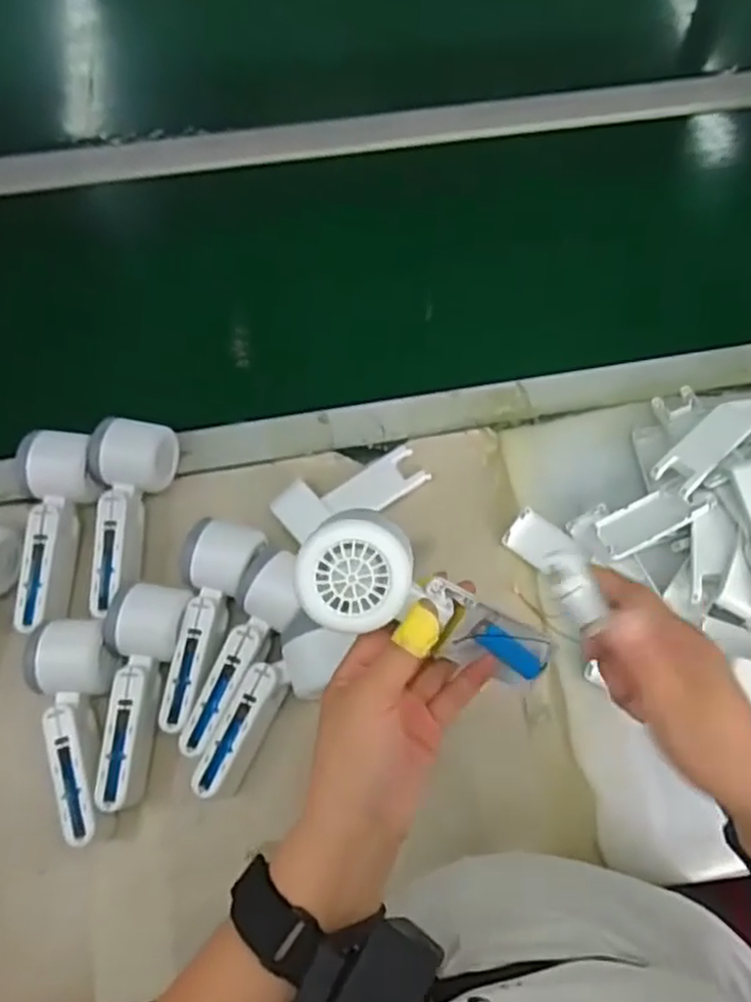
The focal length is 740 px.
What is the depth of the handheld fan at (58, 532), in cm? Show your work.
Opposite edges: (37, 430), (32, 631)
Real span ≈ 16.9 cm
Apparent span = sqrt((37 - 32)^2 + (631 - 430)^2) = 201 px
Distance from the camera = focal length * real span / apparent span = 740 * 16.9 / 201 = 62.2 cm
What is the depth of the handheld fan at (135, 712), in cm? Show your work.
Opposite edges: (153, 584), (101, 811)
Real span ≈ 18.3 cm
Apparent span = sqrt((153 - 101)^2 + (811 - 584)^2) = 233 px
Distance from the camera = focal length * real span / apparent span = 740 * 18.3 / 233 = 58.1 cm
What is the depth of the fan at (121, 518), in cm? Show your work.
Opposite edges: (105, 419), (105, 616)
Real span ≈ 16.6 cm
Apparent span = 616 - 419 = 197 px
Distance from the camera = focal length * real span / apparent span = 740 * 16.6 / 197 = 62.4 cm
